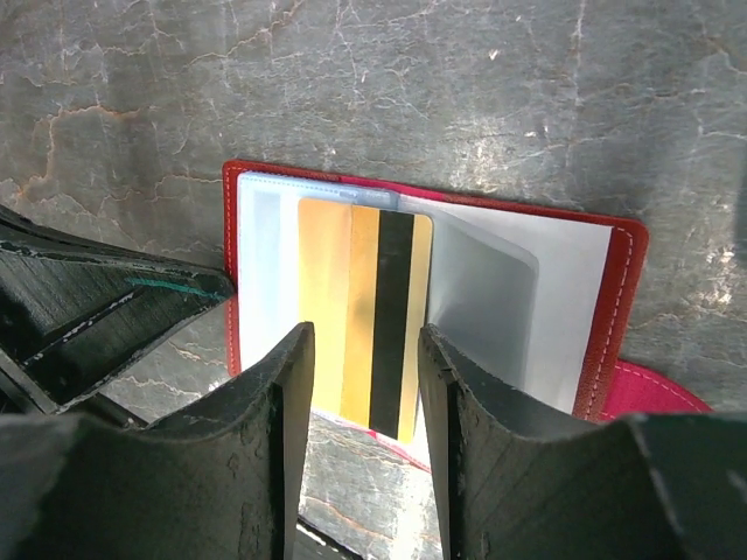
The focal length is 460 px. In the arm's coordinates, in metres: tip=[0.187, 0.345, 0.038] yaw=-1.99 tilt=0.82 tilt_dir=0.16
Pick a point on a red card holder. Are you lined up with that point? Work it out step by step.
Red card holder: pixel (628, 239)
Going straight down, the gripper lands at: (393, 319)
Error right in the picture ≈ 0.072 m
Error up in the picture ≈ 0.033 m
Picture right, in the arm's axes = (cos(yaw), sin(yaw)) = (cos(-1.99), sin(-1.99)) = (-0.407, -0.913)
Picture up, in the arm's axes = (-sin(yaw), cos(yaw)) = (0.913, -0.407)
Move = error right × picture right + error up × picture up = 0.072 × (-0.407, -0.913) + 0.033 × (0.913, -0.407) = (0.001, -0.079) m
Goal = tip + move = (0.187, 0.345) + (0.001, -0.079) = (0.188, 0.266) m
Length of the move = √(0.001² + (-0.079)²) = 0.079 m
Lined up (within 0.02 m)? 0.079 ≥ 0.02, so no
